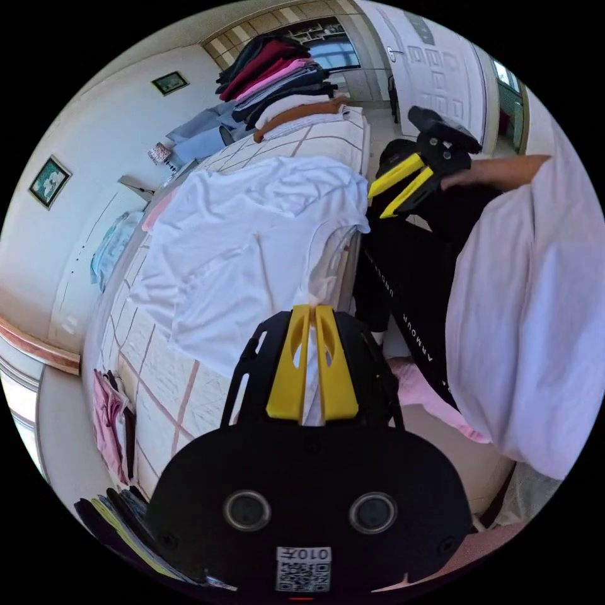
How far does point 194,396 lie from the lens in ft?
0.808

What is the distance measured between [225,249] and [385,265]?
0.361m

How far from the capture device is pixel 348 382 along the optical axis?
7.3 centimetres

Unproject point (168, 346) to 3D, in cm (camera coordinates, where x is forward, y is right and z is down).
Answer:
(30.6, -29.3, 8.0)

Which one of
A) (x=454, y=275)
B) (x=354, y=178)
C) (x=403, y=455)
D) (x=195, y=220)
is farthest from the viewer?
(x=195, y=220)

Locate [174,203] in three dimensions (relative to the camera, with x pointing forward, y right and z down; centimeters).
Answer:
(55.1, -56.4, -45.6)

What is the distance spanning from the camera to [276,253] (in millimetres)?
296

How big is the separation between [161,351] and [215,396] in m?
0.203

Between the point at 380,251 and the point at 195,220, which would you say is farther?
the point at 195,220

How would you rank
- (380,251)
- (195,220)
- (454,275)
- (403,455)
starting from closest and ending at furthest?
(403,455)
(454,275)
(380,251)
(195,220)

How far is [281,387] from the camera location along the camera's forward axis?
0.071 meters

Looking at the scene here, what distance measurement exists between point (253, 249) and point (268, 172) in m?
0.261

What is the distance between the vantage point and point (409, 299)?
31.7 centimetres

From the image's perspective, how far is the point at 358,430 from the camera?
50 millimetres

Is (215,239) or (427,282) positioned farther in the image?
(215,239)

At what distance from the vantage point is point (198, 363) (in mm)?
264

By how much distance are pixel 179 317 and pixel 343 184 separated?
0.448 metres

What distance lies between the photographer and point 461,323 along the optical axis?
0.599ft

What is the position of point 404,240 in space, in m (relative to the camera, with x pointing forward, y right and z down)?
(0.337, 0.218, -0.152)

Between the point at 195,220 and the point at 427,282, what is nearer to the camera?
the point at 427,282

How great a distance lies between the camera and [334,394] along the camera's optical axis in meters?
0.068

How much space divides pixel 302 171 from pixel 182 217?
470 mm

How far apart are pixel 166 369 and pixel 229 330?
190mm
